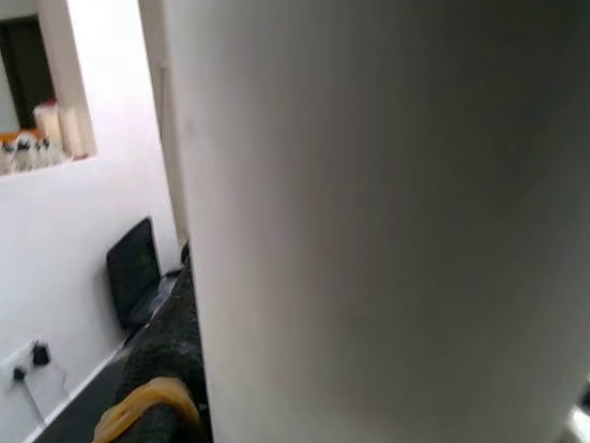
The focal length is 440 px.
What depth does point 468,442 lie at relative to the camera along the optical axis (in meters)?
0.07

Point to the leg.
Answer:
(403,200)

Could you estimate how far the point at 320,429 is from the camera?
6.6 cm

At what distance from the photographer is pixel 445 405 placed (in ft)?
0.21

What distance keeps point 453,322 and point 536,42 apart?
0.113 ft

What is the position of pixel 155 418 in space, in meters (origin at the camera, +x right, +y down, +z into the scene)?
(-0.020, 0.028, 0.061)

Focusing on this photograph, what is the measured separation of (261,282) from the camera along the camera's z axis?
0.194 feet

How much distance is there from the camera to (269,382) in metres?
0.06

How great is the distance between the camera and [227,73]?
5.1 centimetres

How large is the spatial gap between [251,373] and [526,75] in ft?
0.17

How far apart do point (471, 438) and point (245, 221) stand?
4.6 centimetres

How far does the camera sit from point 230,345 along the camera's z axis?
0.07m

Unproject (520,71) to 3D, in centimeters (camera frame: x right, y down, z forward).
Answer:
(2.5, -1.6, 4.7)

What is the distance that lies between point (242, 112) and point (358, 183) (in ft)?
0.05

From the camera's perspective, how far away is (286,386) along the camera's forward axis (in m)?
0.06

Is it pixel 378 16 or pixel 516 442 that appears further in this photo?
pixel 516 442
